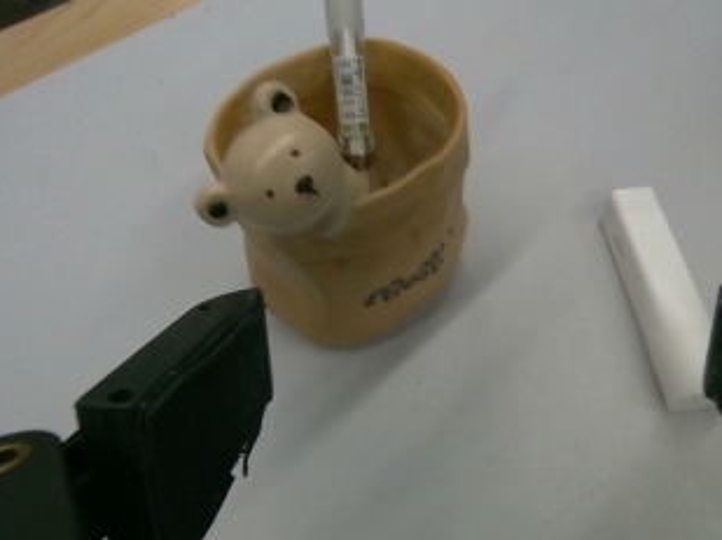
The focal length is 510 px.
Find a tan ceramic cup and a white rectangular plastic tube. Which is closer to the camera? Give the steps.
Tan ceramic cup: at (346, 284), depth ~ 15.7 cm
White rectangular plastic tube: at (662, 295), depth ~ 18.4 cm
Compare the depths: 15.7 < 18.4
Answer: tan ceramic cup
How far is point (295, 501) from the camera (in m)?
0.171
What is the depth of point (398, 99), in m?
0.180
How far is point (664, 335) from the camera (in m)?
0.179
